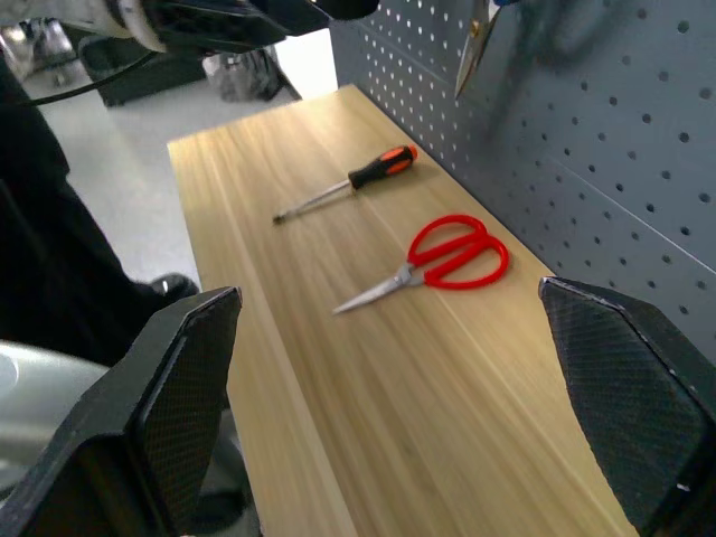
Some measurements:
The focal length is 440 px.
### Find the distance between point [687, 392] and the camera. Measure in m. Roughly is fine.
Approximately 0.06 m.

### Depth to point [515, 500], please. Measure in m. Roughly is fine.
Approximately 0.27 m.

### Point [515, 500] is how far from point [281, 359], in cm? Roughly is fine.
I'd say 19 cm.

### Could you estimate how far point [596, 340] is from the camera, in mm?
I'd say 81 mm.

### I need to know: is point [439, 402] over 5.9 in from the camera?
Yes

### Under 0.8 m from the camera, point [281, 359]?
Yes

